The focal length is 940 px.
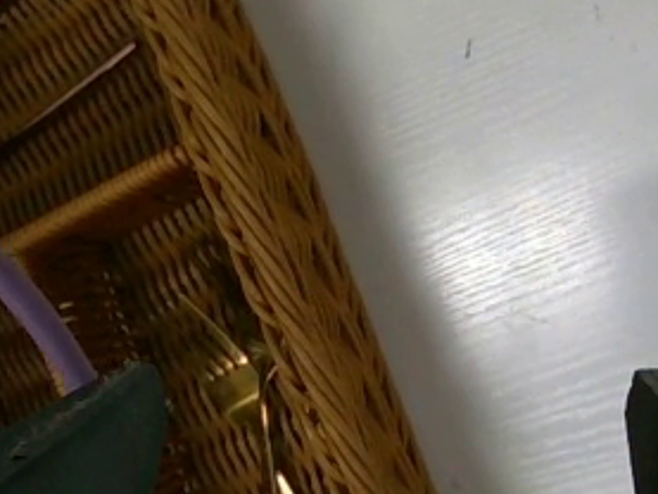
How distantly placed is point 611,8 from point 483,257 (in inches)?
3.79

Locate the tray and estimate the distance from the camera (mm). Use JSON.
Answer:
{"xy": [359, 419], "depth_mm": 325}

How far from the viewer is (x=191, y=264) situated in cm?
37.7

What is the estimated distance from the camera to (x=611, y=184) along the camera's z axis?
0.310 meters

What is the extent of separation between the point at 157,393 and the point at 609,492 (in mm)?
221

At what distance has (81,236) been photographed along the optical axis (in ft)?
1.192

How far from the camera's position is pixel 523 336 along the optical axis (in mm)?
328

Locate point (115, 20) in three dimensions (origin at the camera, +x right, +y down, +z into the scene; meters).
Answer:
(-0.084, -0.090, 0.381)

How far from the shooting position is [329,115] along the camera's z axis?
0.353 m

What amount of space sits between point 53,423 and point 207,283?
10.16 inches

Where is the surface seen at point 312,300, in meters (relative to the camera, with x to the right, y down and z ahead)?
(-0.005, 0.018, 0.320)

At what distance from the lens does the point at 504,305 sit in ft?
1.084

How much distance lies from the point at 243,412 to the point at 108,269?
8.0 cm

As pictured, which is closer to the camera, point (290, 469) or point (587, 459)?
point (587, 459)

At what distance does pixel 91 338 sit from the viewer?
366 millimetres

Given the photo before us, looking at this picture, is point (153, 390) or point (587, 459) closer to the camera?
point (153, 390)

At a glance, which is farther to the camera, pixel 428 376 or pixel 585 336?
pixel 428 376

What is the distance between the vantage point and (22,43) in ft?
1.322
